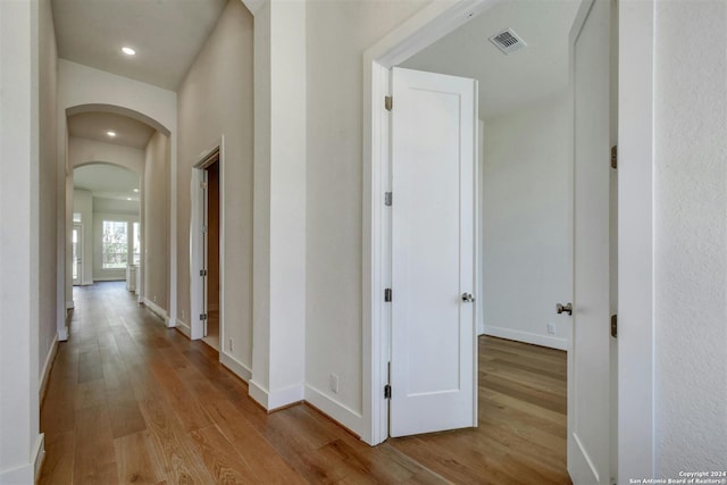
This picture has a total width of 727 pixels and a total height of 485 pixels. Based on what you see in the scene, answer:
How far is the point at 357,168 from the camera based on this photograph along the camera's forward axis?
86.2 inches

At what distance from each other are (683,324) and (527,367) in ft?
8.93

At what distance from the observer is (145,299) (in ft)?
23.1

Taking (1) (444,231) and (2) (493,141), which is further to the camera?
(2) (493,141)

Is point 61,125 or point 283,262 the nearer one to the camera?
point 283,262

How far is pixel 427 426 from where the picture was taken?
7.02ft

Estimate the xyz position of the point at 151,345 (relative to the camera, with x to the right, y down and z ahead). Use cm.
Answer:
(-267, 130, 409)

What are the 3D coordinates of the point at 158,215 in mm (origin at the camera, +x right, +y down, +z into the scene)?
(-3823, -508, 6055)

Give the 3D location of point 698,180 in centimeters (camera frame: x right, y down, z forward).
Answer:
(101, -19, 98)

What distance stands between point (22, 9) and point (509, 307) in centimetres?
512

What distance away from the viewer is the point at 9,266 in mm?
1577

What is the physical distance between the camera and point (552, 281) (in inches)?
162

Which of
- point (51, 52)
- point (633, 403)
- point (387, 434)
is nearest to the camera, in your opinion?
point (633, 403)

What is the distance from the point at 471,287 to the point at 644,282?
1.21m

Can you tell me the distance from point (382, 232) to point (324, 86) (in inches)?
50.2

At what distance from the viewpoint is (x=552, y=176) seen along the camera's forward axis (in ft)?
13.6

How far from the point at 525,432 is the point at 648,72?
214 centimetres

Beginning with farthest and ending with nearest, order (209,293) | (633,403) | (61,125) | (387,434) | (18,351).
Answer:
(209,293) > (61,125) > (387,434) > (18,351) > (633,403)

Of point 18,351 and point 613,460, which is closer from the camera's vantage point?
point 613,460

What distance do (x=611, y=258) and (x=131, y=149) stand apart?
890 cm

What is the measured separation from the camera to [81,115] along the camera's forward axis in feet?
18.3

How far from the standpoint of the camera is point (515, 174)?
448 centimetres

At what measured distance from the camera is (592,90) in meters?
1.47
